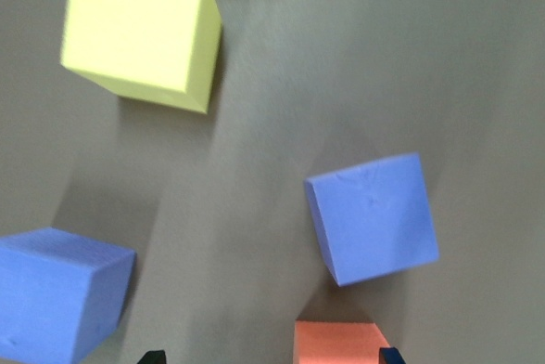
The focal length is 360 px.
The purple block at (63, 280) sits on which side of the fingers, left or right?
Left

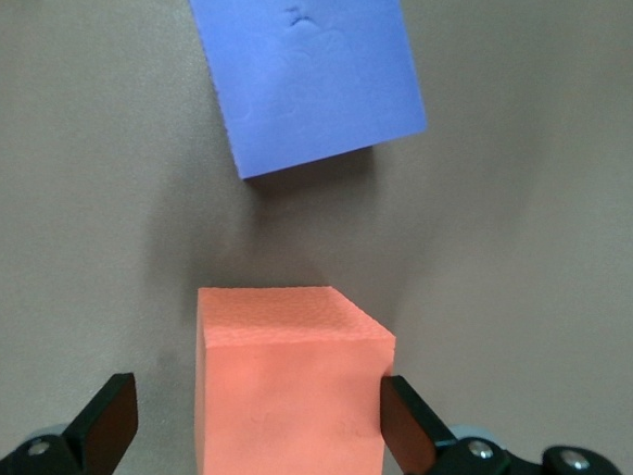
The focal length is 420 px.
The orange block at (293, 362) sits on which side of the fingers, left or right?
Right

